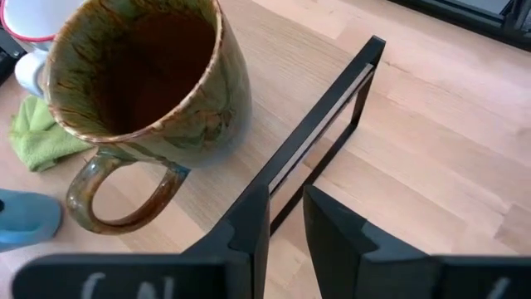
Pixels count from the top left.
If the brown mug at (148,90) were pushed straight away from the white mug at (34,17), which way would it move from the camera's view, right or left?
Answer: Right.
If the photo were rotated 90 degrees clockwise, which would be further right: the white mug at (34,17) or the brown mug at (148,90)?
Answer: The white mug.
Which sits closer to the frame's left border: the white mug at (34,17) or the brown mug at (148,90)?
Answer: The white mug.
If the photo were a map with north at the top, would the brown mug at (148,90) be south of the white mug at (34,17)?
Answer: Yes.
